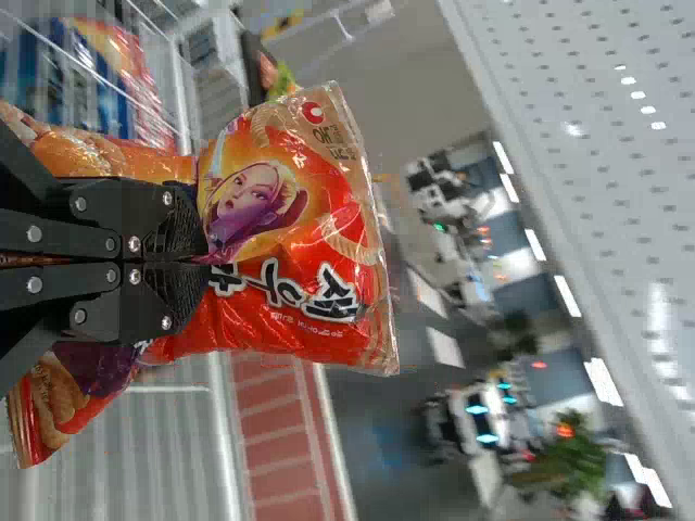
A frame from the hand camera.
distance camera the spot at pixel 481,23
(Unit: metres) 0.408
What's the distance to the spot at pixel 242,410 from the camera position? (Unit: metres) 0.414
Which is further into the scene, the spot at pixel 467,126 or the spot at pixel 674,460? spot at pixel 467,126
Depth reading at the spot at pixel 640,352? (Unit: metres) 0.292
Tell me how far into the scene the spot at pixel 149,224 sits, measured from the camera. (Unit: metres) 0.137
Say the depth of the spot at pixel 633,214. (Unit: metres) 0.315
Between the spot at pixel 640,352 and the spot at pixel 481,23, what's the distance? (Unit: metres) 0.322
